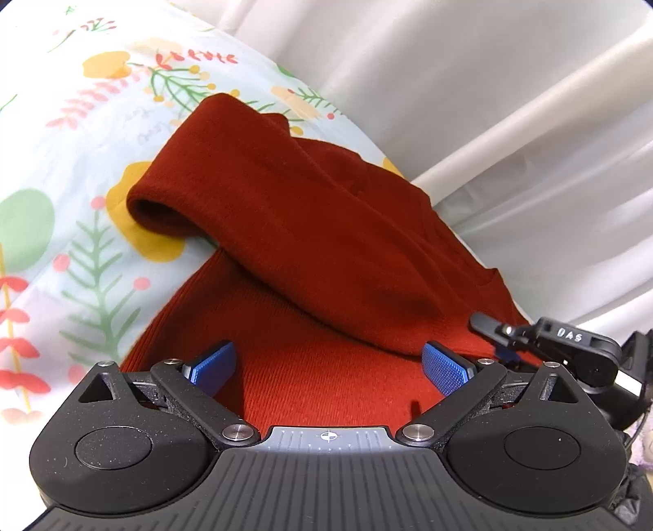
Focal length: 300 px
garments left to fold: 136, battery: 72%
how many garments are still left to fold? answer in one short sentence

there are 136 garments left to fold.

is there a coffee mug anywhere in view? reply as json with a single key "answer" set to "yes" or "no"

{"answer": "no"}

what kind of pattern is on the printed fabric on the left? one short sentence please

it has colorful leaves, sprigs, dots and rounded blobs on a white background.

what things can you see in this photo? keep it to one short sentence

there's a rust-red knit garment, a fabric with a leafy print, some plain white fabric and black gripper parts with blue pads.

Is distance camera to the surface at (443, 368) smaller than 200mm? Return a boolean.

True

